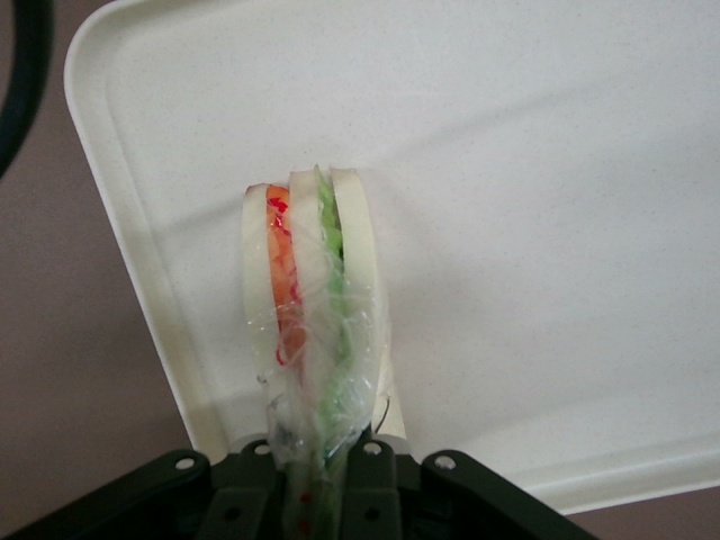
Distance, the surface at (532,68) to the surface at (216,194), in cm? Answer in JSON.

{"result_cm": 14.6}

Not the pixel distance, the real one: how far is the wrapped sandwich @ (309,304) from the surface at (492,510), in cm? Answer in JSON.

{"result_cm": 7.6}

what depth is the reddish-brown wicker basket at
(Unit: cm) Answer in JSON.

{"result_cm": null}

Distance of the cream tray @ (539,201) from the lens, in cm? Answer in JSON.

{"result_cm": 19.0}

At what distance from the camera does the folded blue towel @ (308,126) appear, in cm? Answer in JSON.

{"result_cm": null}

